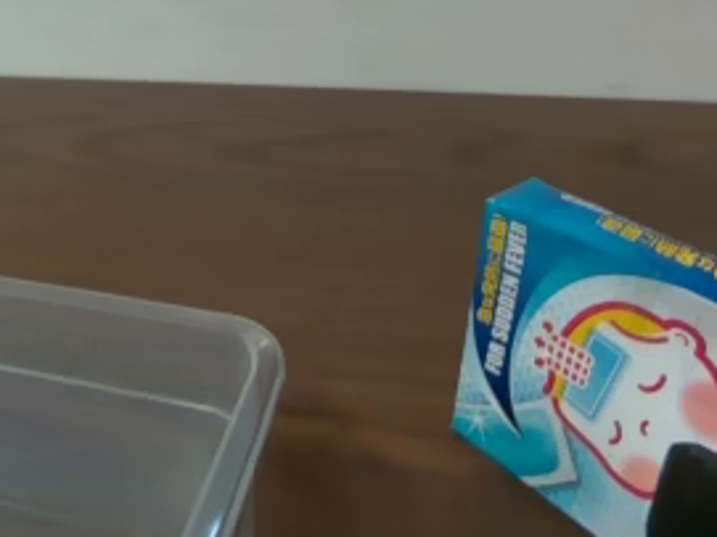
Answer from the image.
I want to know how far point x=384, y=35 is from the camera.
Around 59.2 centimetres.
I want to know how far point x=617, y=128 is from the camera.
Around 56.3 centimetres.
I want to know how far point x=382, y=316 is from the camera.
Around 40.1 centimetres.
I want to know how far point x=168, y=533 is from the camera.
Around 29.4 centimetres.
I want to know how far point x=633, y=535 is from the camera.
Around 29.6 centimetres.
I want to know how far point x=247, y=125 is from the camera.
Around 56.5 centimetres.
